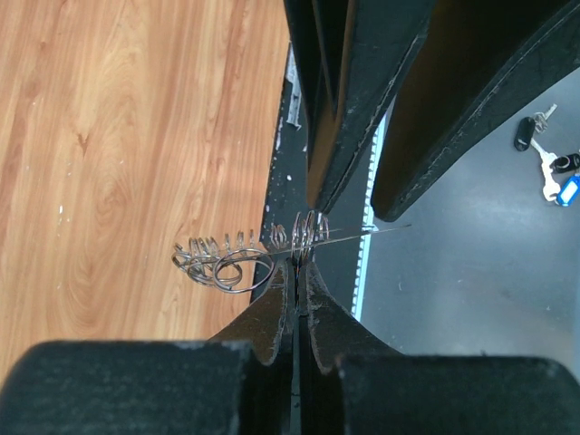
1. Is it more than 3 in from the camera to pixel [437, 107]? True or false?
true
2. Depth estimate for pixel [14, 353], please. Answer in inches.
~15.6 in
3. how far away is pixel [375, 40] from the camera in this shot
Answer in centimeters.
~8.2 cm
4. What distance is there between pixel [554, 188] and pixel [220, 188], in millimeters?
~443 mm
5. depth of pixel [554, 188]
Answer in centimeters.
~51.8 cm
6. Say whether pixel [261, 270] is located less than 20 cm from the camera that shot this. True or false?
false
